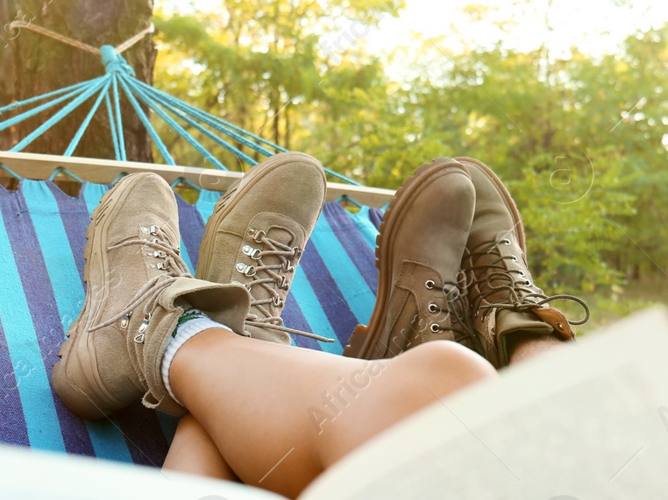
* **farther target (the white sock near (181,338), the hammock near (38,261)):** The hammock.
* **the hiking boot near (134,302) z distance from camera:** 109.8 centimetres.
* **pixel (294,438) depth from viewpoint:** 84.7 centimetres.
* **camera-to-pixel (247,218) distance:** 129.2 centimetres.
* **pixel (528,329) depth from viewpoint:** 118.0 centimetres.
